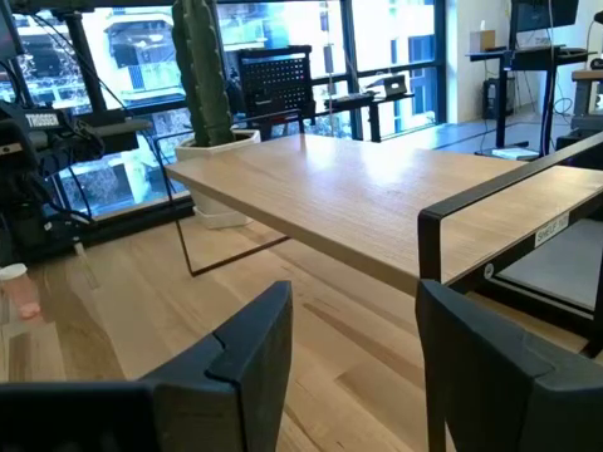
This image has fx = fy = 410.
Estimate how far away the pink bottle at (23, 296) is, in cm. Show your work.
Real size ≈ 6.6 cm
Opposite edges: (7, 266), (34, 316)
Size in pixels = √((34 - 7)² + (316 - 266)²) = 57 px
Depth = focal length × real size / size in pixels = 410 × 6.6 / 57 = 47.5 cm
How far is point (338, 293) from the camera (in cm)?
45.4
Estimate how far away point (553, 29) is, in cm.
304.2
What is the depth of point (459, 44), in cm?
456.8
